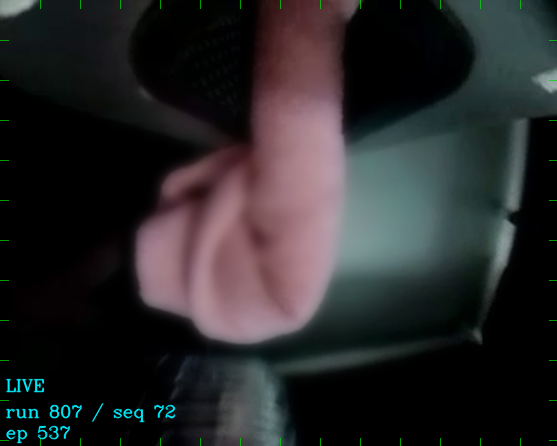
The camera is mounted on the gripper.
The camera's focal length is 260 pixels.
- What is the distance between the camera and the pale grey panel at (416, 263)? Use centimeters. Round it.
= 20
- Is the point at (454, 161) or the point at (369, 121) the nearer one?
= point at (369, 121)
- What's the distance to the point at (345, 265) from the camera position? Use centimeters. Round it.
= 19
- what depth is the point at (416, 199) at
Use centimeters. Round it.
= 19
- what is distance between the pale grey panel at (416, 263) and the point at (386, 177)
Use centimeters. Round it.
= 7
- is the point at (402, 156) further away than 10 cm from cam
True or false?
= true
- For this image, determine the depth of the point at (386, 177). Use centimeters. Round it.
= 18
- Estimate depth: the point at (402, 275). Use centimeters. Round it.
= 20
